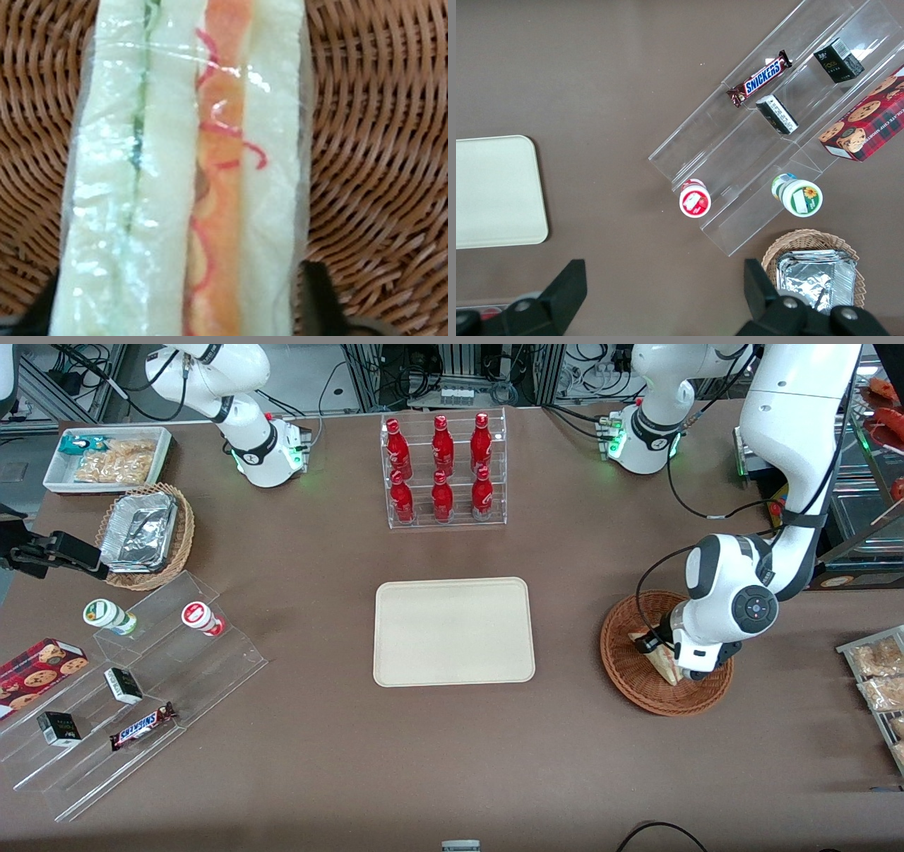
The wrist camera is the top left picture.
[request] Looking at this photo, is the sandwich at (184, 174) or the surface at (422, 36) farther from where the picture was taken? Reply in plain English.
[reply] Of the sandwich at (184, 174) and the surface at (422, 36), the more remote from the camera is the surface at (422, 36).
[request] How far is the surface at (292, 2) from where the picture was taken? Round it. Reply in plain English.
[reply] The distance from the camera to the surface at (292, 2) is 12 centimeters.
[request] Which is closest to the camera between the surface at (396, 266) and the surface at (137, 266)? Reply in plain English.
[reply] Comparing the surface at (396, 266) and the surface at (137, 266), the smaller distance from the camera belongs to the surface at (137, 266).
[request] Please report the distance between the lens and the surface at (302, 164). Round it. Reply in plain English.
[reply] Seen from the camera, the surface at (302, 164) lies at a depth of 12 centimeters.
